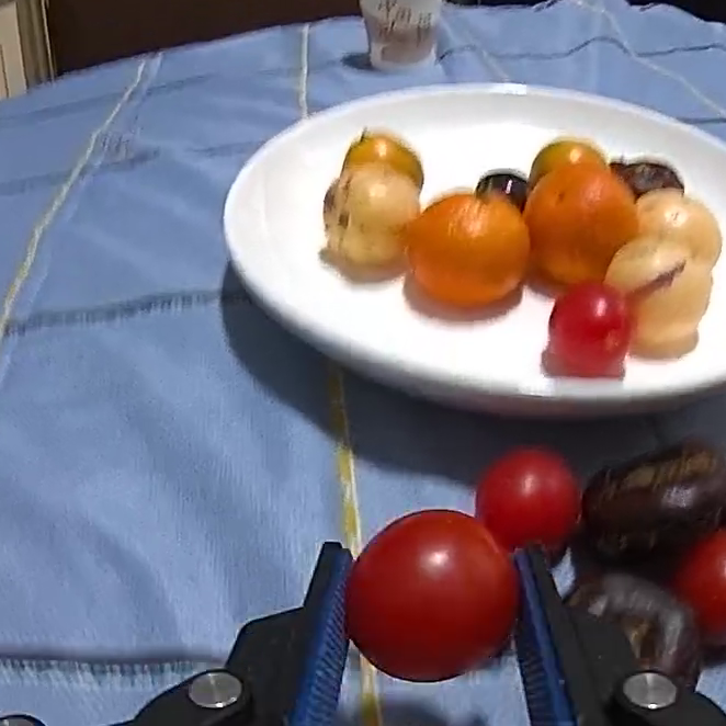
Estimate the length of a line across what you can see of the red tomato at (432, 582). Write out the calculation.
Real size ≈ 3.0 cm
Endpoints: (432, 509), (432, 681)
Size in the image = 681 − 509 = 172 px
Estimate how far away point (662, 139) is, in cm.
33.8
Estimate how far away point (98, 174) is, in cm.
37.7
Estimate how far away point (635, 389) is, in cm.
18.5
